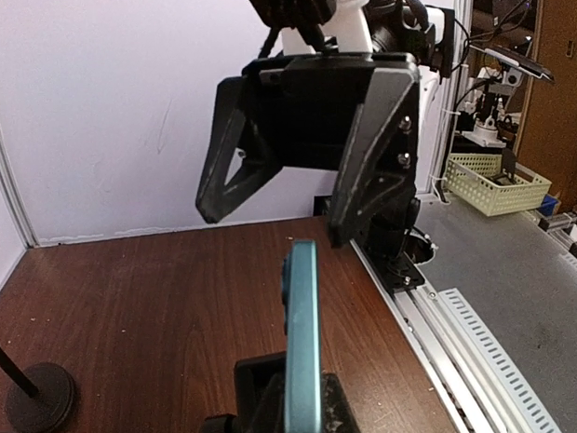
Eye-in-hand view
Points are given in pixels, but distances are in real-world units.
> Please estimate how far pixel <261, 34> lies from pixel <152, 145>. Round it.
Approx. 12 inches.
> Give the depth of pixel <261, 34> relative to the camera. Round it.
Approx. 20 inches.
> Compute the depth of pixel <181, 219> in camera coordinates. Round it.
Approx. 26 inches.
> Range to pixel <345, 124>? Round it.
Approx. 7 inches.
